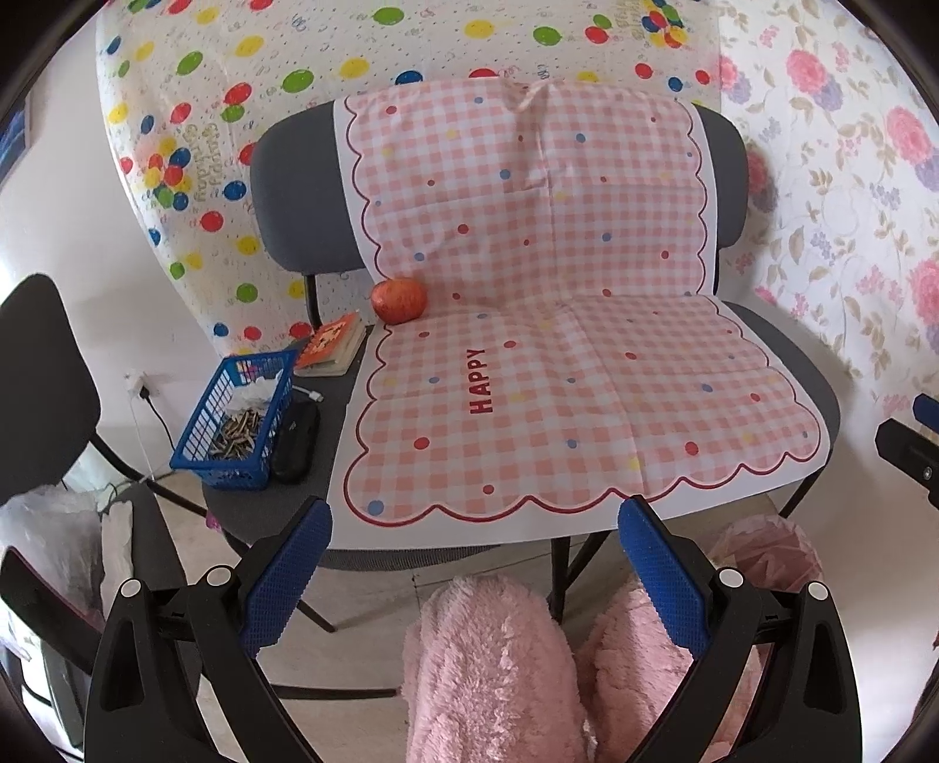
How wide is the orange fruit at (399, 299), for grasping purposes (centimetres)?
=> About 8.4 centimetres
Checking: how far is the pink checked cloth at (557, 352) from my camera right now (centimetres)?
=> About 41.9 centimetres
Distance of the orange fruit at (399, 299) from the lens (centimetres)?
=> About 49.1 centimetres
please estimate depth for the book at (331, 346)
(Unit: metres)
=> About 0.435 metres
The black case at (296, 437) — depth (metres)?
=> About 0.330 metres
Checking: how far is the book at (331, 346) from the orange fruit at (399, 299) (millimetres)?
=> About 119 millimetres
